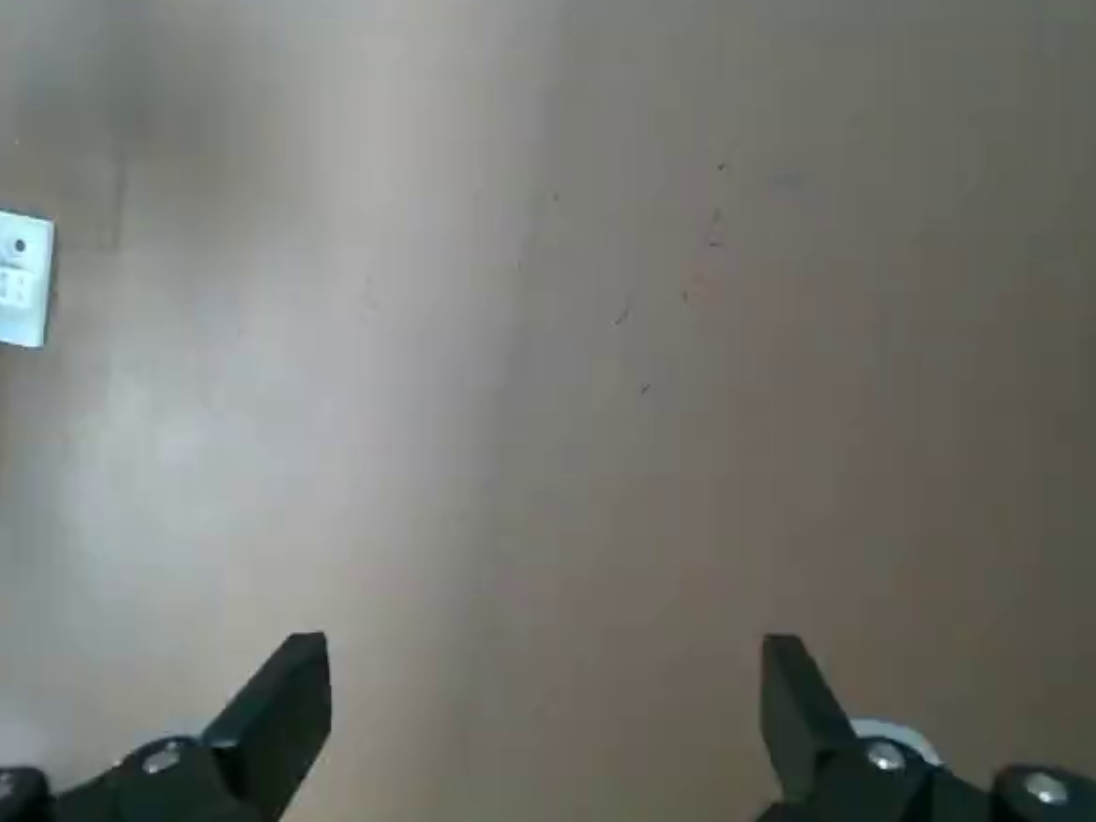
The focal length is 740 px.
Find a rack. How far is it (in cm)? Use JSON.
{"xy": [10, 279], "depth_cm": 56.3}
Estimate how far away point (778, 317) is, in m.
0.54
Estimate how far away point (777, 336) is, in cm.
54.5
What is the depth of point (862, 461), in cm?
55.4
